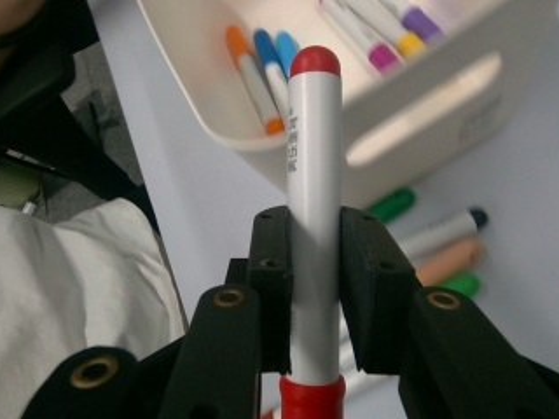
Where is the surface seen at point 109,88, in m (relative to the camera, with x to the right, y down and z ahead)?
(-0.676, -0.482, 1.491)

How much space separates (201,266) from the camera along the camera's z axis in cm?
32.1

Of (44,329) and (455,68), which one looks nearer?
(455,68)

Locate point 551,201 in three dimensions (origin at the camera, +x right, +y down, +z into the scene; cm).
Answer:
(17.2, -0.5, 24.1)

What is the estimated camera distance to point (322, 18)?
13.46 inches

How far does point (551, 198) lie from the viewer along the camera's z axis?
0.793ft

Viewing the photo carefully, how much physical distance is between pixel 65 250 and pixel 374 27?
39.2cm

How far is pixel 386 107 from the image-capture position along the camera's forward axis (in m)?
0.161

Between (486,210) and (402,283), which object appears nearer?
(402,283)

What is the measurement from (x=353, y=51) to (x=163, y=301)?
0.312 metres

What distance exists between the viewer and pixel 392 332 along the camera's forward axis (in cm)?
7.4

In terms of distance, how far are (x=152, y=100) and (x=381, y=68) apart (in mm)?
238

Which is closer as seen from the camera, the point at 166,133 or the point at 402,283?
the point at 402,283

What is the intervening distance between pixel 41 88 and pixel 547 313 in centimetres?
51.0

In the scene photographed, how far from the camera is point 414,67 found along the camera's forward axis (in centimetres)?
14.5

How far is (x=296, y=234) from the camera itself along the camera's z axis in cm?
9.4

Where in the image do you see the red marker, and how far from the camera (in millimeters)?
(313, 201), 93 millimeters

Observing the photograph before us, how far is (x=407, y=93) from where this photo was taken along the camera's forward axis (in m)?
0.159
